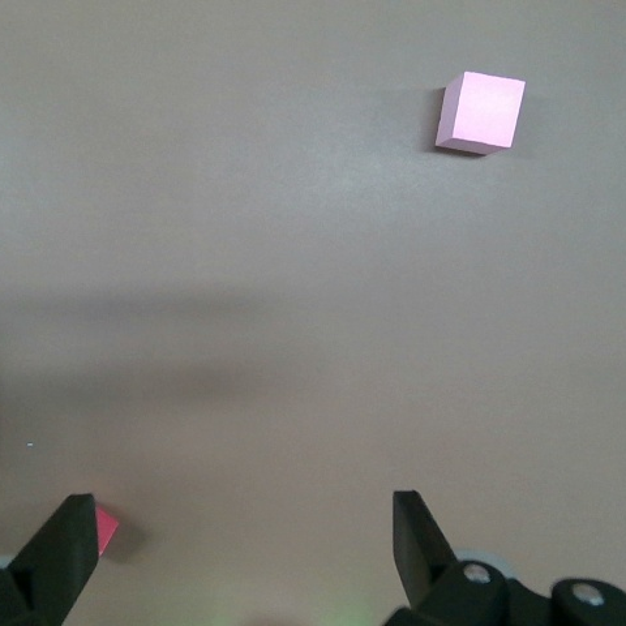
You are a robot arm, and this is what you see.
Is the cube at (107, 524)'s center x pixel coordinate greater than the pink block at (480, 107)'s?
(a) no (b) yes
a
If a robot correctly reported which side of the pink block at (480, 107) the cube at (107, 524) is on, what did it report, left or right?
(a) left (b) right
a
